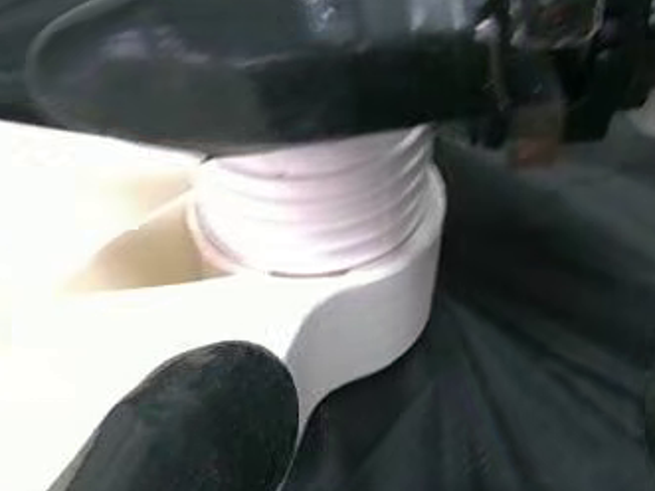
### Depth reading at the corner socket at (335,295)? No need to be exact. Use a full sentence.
The distance from the camera to the corner socket at (335,295) is 145 millimeters.

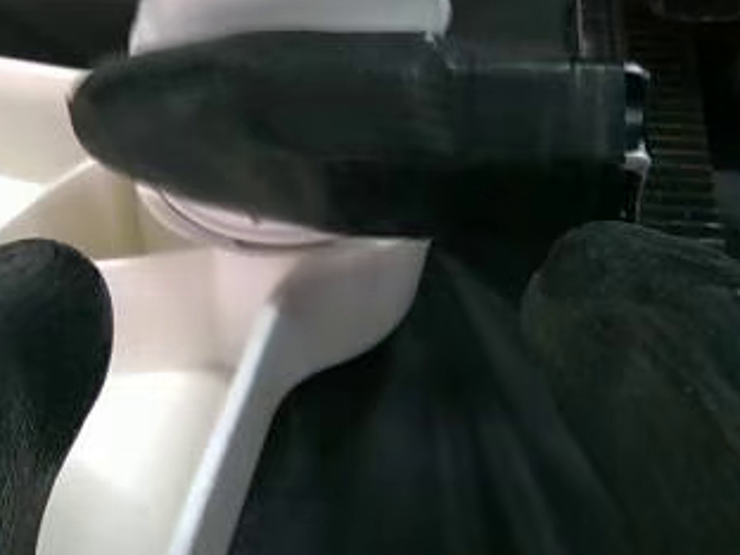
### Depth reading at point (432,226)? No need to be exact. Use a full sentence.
The distance from the camera to point (432,226) is 107 millimeters.

